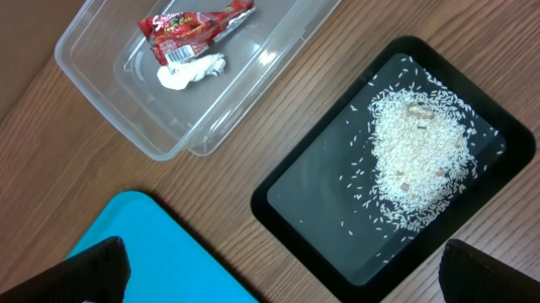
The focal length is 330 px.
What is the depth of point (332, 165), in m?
0.408
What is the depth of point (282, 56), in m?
0.417
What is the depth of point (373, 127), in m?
0.397
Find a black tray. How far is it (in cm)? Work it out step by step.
Location: (360, 275)
Edge pixels: (302, 262), (476, 86)
Size in pixels = √((476 − 302)² + (262 − 86)²) = 247 px
Real size ≈ 29.2 cm
Distance = focal length × real size / size in pixels = 330 × 29.2 / 247 = 39.0 cm
